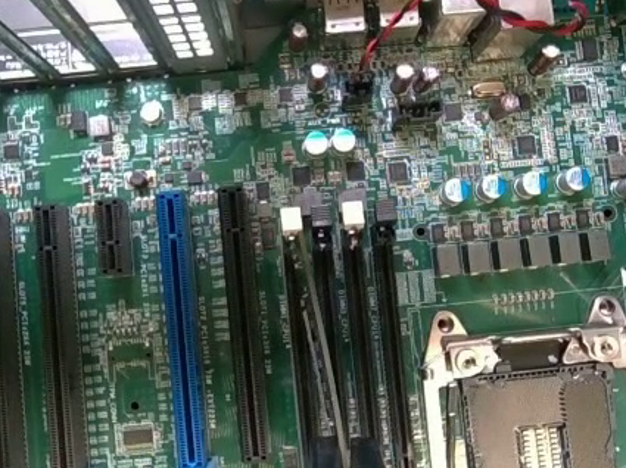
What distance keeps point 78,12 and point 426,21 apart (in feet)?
0.363

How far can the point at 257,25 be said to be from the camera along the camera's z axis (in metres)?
0.204

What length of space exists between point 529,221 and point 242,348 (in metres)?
0.107

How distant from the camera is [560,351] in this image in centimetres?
19.9

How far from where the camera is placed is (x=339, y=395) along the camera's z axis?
0.194 metres

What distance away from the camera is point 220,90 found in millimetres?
203

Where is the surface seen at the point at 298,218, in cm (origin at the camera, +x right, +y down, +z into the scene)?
(-0.5, -0.5, 19.2)

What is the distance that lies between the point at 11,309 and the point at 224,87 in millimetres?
105

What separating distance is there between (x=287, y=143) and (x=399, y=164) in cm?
4.0

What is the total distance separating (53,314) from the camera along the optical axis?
0.188 meters

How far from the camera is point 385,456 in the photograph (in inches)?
7.61

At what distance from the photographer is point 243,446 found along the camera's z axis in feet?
0.605

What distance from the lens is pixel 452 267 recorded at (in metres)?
0.197

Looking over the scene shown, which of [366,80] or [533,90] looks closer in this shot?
[366,80]

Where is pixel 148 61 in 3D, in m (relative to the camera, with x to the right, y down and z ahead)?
(-0.055, -0.057, 0.191)

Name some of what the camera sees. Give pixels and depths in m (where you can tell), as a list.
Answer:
- ram (327, 361)
- empty processor socket (544, 427): 0.197 m

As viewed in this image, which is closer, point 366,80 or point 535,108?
point 366,80
